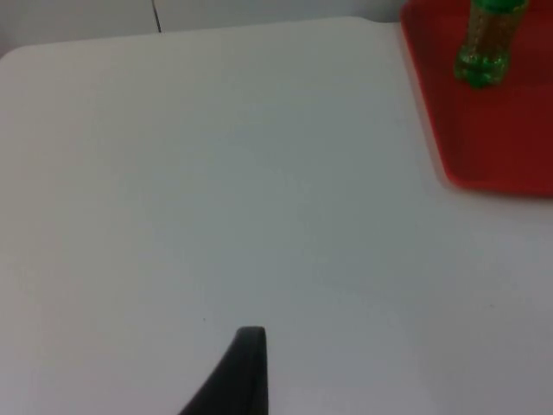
Give me the depth of the tray seen at (492, 147).
a) 111.9 cm
b) 56.2 cm

b

From where this photo was taken, how far away is pixel (502, 187)?
a) 50.8 cm
b) 29.6 cm
c) 17.2 cm

a

If I'm looking through this camera, how far away is the standing bottle seen at (486, 44)?
a) 58.8 cm
b) 12.4 cm
c) 27.0 cm
d) 5.7 cm

a

Is it pixel (235, 50) or pixel (517, 286) that's farther from the camera?
a) pixel (235, 50)
b) pixel (517, 286)

a

What's the distance from my viewpoint to pixel (466, 154)?
a) 116.0 cm
b) 55.6 cm

b

What's the z-distance of pixel (162, 28) from the camera?
a) 155.6 cm
b) 72.9 cm

b

depth from camera for pixel (42, 350)
a) 42.9 cm
b) 14.3 cm
c) 24.8 cm
d) 74.4 cm

a

